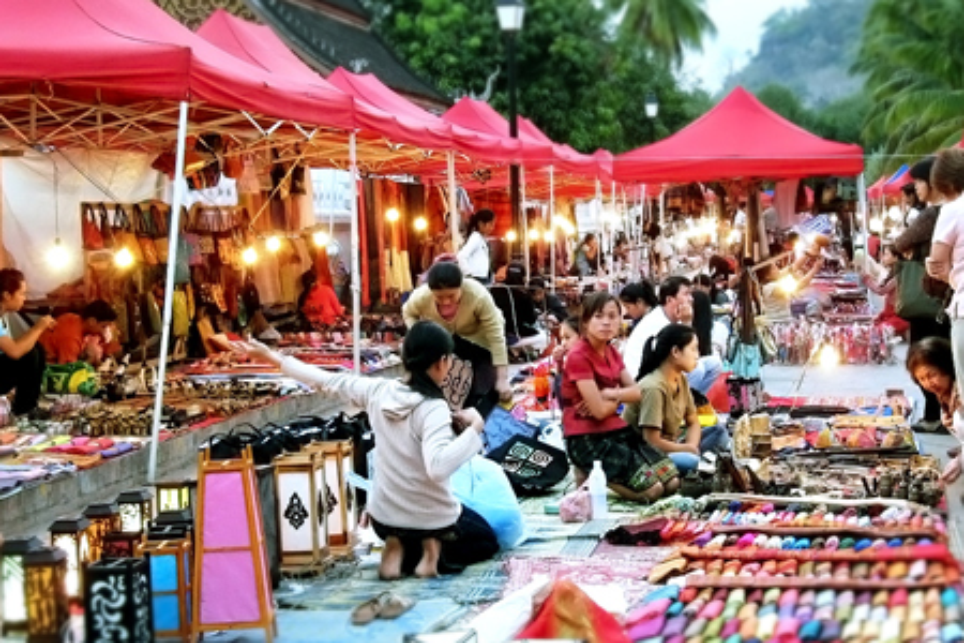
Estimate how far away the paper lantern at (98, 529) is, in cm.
646.5
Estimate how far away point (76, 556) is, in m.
6.21
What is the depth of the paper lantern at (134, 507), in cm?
675.4
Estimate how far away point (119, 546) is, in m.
6.17
